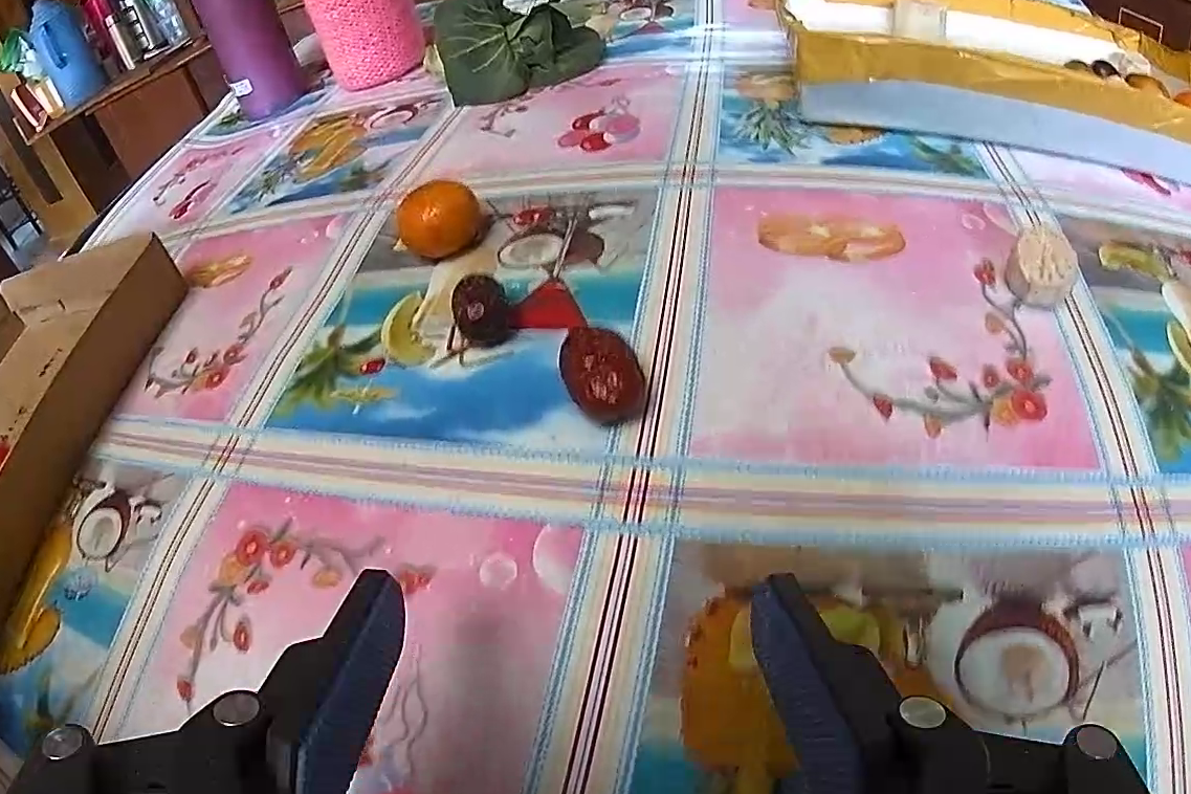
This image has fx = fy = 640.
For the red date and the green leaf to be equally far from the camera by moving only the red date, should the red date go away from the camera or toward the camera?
away from the camera
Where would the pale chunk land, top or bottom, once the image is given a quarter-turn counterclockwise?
top
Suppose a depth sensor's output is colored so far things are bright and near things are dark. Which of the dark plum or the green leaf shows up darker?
the dark plum
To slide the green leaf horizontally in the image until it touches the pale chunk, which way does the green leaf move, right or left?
right
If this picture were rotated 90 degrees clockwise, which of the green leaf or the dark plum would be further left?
the dark plum
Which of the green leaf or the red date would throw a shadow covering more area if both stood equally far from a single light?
the green leaf
